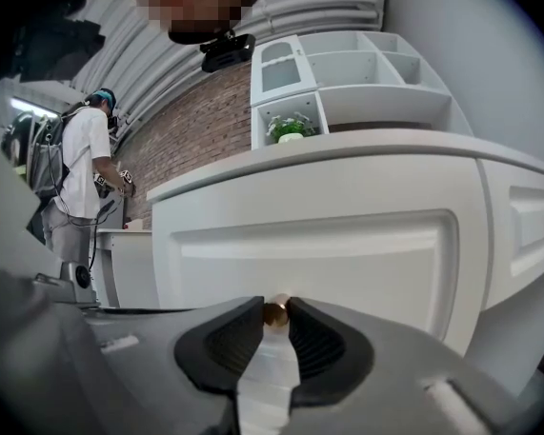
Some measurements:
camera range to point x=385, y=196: 9cm
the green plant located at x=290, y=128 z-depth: 54cm
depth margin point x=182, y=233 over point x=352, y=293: 4cm
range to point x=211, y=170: 13cm
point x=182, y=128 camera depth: 120cm
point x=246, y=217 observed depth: 12cm
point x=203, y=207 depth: 13cm
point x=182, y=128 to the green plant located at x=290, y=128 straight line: 129cm
